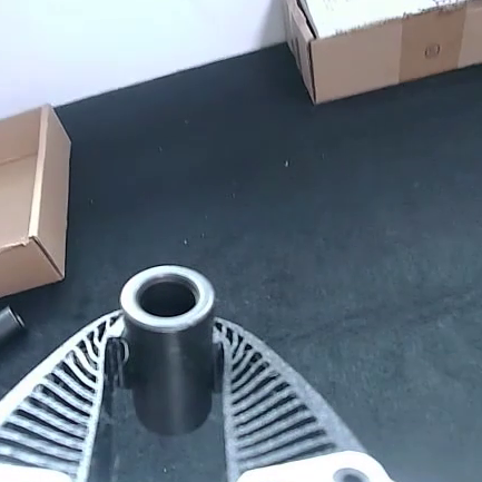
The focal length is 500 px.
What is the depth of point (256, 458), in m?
0.086
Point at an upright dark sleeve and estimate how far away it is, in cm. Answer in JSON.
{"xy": [168, 364], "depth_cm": 10.7}
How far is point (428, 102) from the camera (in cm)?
34.1
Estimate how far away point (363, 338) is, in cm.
23.9
